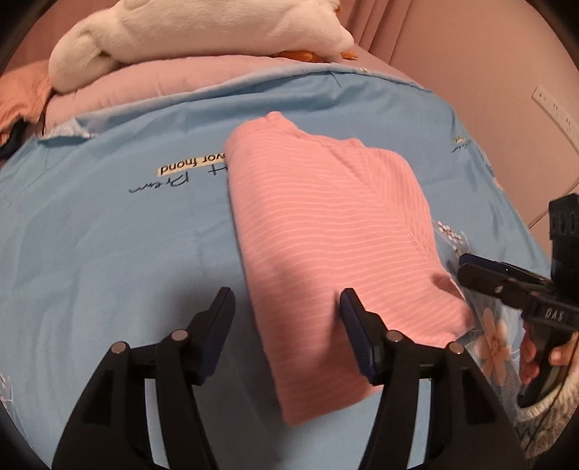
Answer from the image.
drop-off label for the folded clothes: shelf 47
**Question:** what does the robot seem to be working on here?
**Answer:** folding or picking up laundry

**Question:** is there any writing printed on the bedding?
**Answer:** yes, there are some printed letters on it.

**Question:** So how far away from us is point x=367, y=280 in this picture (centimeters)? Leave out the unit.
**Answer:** 12.9

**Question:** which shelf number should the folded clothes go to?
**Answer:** they should go to shelf 47.

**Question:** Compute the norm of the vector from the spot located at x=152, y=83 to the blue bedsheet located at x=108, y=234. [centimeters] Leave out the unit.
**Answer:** 21.8

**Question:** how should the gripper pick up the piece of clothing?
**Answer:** pinch an edge and lift gently

